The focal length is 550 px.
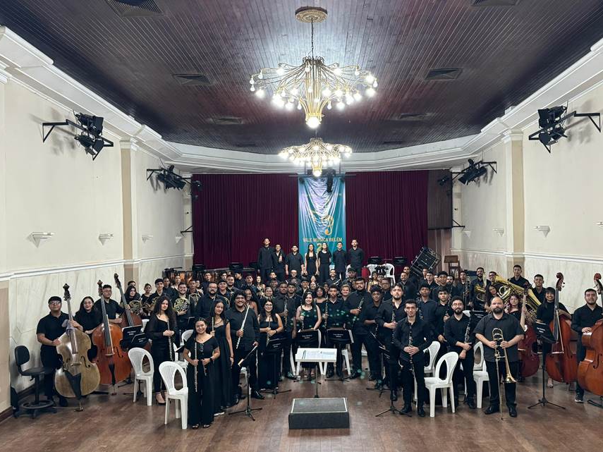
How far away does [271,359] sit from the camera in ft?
28.5

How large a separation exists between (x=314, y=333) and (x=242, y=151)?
10820mm

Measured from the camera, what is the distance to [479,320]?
799 cm

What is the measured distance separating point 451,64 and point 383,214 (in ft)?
35.2

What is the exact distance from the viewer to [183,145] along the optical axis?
16741 millimetres

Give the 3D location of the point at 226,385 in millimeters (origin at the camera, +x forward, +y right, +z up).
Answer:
(7664, -1045, -2212)

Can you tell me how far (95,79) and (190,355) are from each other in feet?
17.7

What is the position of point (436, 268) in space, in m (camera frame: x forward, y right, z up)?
(18.43, 4.57, -1.43)

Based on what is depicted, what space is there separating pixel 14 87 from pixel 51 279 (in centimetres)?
306

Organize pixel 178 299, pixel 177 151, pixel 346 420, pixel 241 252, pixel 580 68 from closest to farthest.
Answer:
pixel 346 420
pixel 580 68
pixel 178 299
pixel 177 151
pixel 241 252

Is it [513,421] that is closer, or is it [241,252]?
[513,421]

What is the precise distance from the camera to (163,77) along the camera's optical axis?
9.66m

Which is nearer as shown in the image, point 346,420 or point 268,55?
point 346,420

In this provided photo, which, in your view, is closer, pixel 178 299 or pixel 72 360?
pixel 72 360

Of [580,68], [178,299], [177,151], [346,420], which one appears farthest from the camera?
[177,151]

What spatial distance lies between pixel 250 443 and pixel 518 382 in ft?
15.6

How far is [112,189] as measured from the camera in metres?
12.2

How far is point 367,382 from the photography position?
9088 mm

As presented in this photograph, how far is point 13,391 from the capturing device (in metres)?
7.58

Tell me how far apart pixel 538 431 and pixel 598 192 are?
4.23 m

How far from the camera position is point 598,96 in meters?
8.66

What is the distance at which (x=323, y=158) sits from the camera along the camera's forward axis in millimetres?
12608

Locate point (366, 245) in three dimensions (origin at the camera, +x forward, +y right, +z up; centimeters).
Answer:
(1953, 232, -68)
